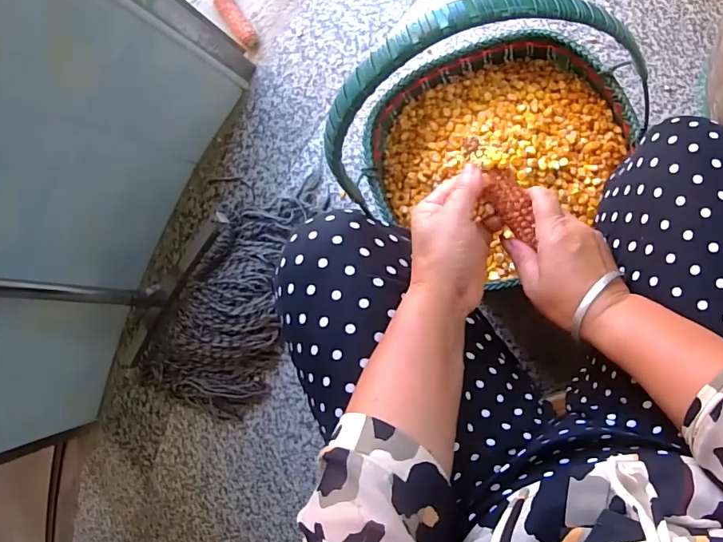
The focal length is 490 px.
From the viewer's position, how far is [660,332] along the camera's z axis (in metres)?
0.288

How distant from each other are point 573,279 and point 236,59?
738mm

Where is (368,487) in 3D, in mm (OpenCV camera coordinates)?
(-1, 124, 270)

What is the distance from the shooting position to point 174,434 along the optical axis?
882mm

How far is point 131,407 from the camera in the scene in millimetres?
929

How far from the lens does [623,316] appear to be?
309 millimetres

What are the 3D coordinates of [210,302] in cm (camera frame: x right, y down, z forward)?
(-25.7, 4.6, 80.0)

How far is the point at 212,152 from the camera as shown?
88.5 cm

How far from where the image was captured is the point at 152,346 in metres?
0.852

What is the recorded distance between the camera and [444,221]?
345 millimetres

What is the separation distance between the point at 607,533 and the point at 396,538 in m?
0.127

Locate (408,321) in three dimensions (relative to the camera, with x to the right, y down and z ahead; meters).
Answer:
(0.032, 0.034, 0.334)

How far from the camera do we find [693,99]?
0.622 m

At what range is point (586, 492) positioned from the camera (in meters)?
0.260
